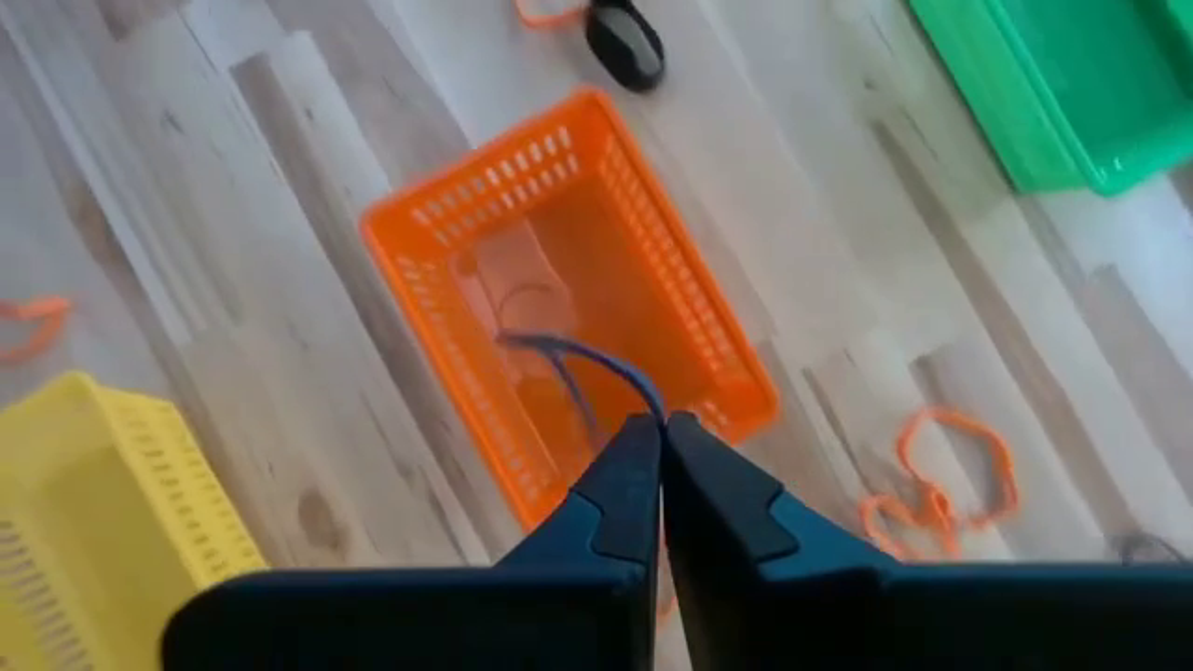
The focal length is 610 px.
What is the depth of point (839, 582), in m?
0.043
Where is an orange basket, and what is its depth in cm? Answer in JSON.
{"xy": [535, 243], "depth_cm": 29.3}
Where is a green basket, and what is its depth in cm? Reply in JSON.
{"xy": [1070, 68], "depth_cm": 29.4}
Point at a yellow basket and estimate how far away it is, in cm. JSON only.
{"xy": [122, 530], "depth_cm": 28.7}
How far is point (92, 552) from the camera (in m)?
0.287
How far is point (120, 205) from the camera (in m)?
0.297
